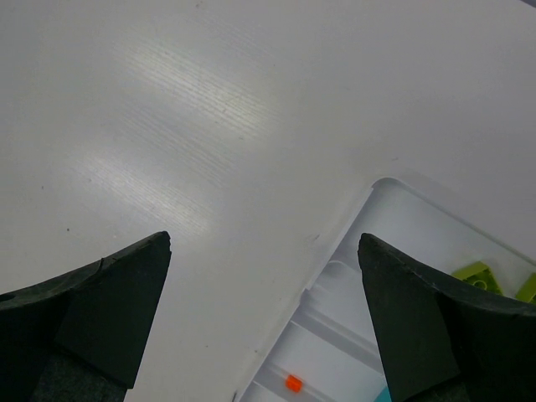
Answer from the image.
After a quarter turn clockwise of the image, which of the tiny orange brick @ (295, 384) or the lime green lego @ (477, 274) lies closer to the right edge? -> the lime green lego
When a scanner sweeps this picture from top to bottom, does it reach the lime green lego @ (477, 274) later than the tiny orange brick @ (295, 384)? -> no
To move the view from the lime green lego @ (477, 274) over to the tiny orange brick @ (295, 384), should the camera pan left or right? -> left
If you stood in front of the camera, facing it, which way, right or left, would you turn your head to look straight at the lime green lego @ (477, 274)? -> left
